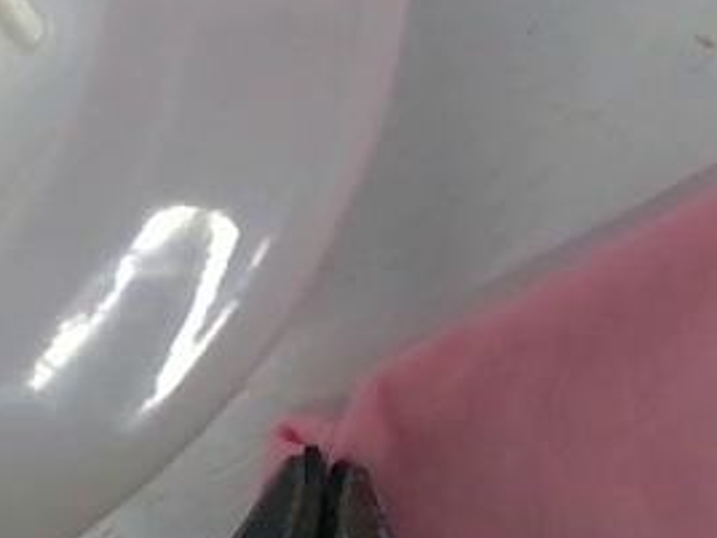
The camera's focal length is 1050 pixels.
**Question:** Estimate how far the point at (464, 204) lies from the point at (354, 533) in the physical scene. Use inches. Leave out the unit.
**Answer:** 2.3

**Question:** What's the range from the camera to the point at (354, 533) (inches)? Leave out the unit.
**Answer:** 4.4

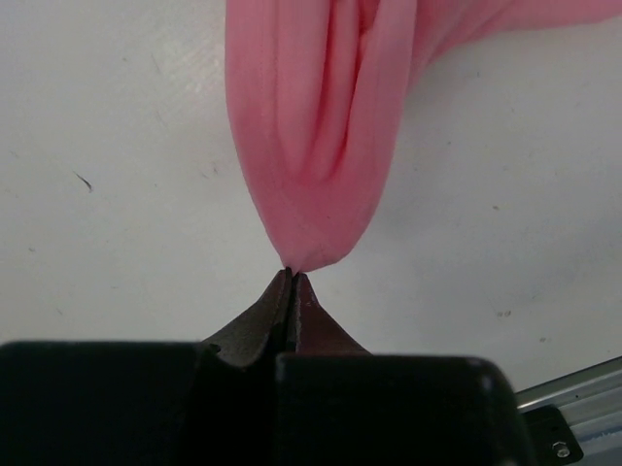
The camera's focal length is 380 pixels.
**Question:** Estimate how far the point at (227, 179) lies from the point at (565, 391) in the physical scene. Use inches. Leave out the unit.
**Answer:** 11.9

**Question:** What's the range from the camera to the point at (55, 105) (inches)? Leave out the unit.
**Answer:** 7.9

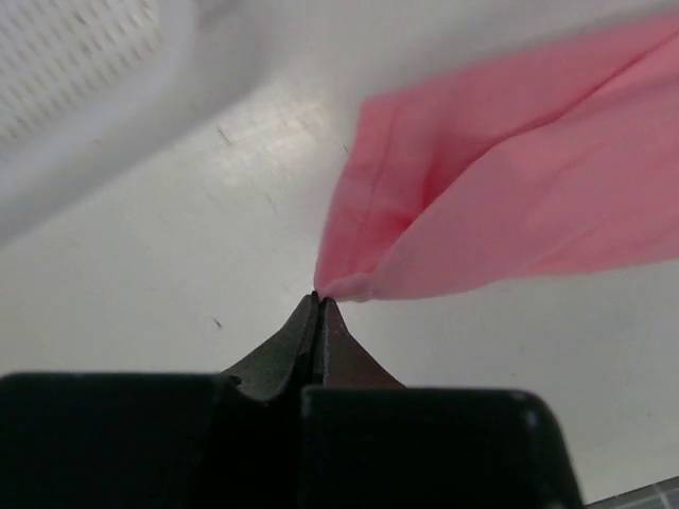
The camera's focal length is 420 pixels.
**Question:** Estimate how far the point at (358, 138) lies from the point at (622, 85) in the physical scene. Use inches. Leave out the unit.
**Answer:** 6.6

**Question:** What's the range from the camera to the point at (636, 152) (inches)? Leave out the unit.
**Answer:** 10.4

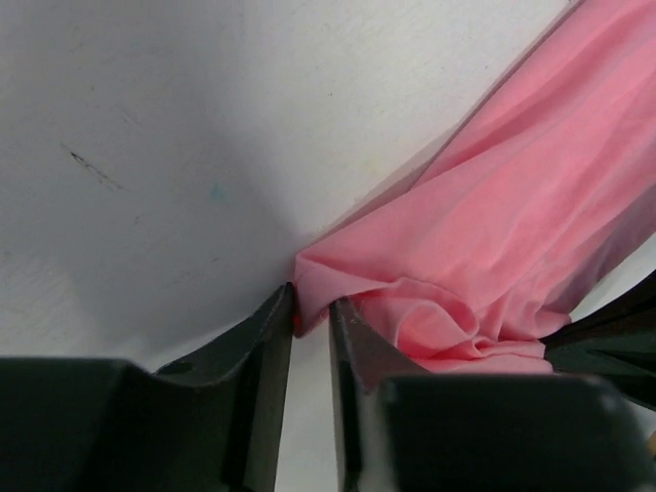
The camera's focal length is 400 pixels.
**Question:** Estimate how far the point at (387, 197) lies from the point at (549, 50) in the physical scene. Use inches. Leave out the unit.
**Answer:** 3.6

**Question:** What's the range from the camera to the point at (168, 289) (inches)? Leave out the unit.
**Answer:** 5.0

